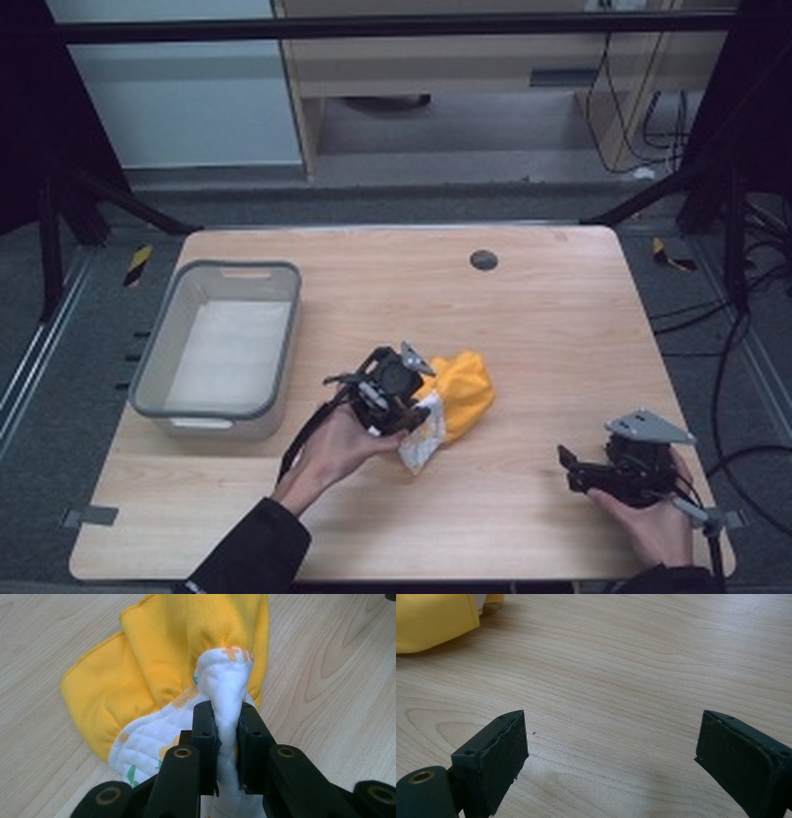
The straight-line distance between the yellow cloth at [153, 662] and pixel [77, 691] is 6.4 centimeters.
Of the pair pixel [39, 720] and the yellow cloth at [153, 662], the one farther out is pixel [39, 720].
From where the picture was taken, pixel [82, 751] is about 17.1 centimeters away.
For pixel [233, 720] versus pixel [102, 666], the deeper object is pixel [102, 666].
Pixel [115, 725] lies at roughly 12.9 centimeters from the camera.
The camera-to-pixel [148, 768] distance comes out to 12.0 centimeters.
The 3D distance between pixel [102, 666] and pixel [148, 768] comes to 7.9 centimeters.
